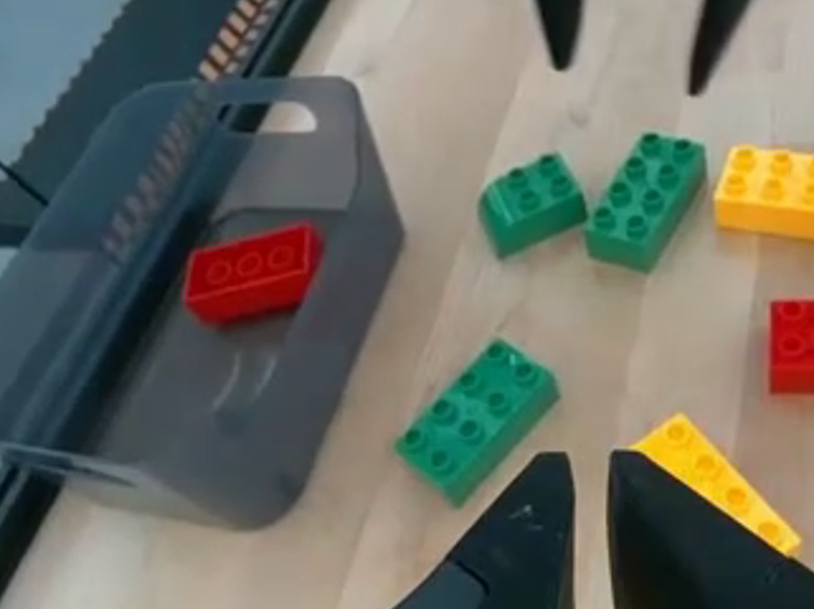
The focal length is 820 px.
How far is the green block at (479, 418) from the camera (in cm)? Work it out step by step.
Actual size ≈ 6.3 cm
Opposite edges: (425, 475), (534, 361)
Apparent size = √((534 − 425)² + (475 − 361)²) = 158 px
Depth = focal length × actual size ÷ apparent size = 820 × 6.3 ÷ 158 = 32.7 cm
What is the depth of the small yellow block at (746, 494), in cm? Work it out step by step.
Actual size ≈ 5.9 cm
Opposite edges: (656, 429), (795, 530)
Apparent size = √((795 − 656)² + (530 − 429)²) = 172 px
Depth = focal length × actual size ÷ apparent size = 820 × 5.9 ÷ 172 = 28.1 cm
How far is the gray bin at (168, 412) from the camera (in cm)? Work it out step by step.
Actual size ≈ 15.2 cm
Opposite edges: (41, 216), (358, 346)
Apparent size = √((358 − 41)² + (346 − 216)²) = 343 px
Depth = focal length × actual size ÷ apparent size = 820 × 15.2 ÷ 343 = 36.3 cm
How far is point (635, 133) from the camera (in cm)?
41.6
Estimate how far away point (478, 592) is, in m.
0.069
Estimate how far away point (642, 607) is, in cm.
8.7
